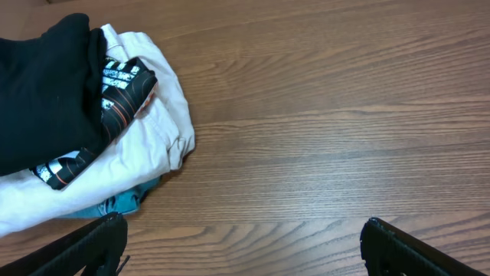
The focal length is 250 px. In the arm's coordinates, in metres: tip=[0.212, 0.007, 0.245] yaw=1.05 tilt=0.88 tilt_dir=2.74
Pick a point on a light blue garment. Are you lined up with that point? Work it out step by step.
Light blue garment: at (123, 203)
Spot straight below the gripper: (270, 241)
Gap right in the image ~ -0.190 m
Gap up in the image ~ 0.044 m
Image right, in the arm's axes = (cos(yaw), sin(yaw)) = (cos(1.05), sin(1.05)) = (0.498, 0.867)
Image up, in the arm's axes = (-sin(yaw), cos(yaw)) = (-0.867, 0.498)
Move = gap right * image right + gap up * image up = -0.190 * (0.498, 0.867) + 0.044 * (-0.867, 0.498) = (-0.133, -0.143) m
Target = tip + move = (0.212, 0.007) + (-0.133, -0.143) = (0.079, -0.136) m
Length of the move = sqrt((-0.133)**2 + (-0.143)**2) = 0.195 m
Lined up (within 0.02 m)? 0.195 >= 0.02, so no
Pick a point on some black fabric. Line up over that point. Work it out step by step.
Black fabric: at (51, 64)
Spot straight below the gripper: (270, 241)
Gap right in the image ~ -0.252 m
Gap up in the image ~ 0.193 m
Image right, in the arm's axes = (cos(yaw), sin(yaw)) = (cos(1.05), sin(1.05)) = (0.498, 0.867)
Image up, in the arm's axes = (-sin(yaw), cos(yaw)) = (-0.867, 0.498)
Move = gap right * image right + gap up * image up = -0.252 * (0.498, 0.867) + 0.193 * (-0.867, 0.498) = (-0.293, -0.122) m
Target = tip + move = (0.212, 0.007) + (-0.293, -0.122) = (-0.081, -0.115) m
Length of the move = sqrt((-0.293)**2 + (-0.122)**2) = 0.317 m
Lined up already (within 0.02 m)? 0.317 >= 0.02, so no
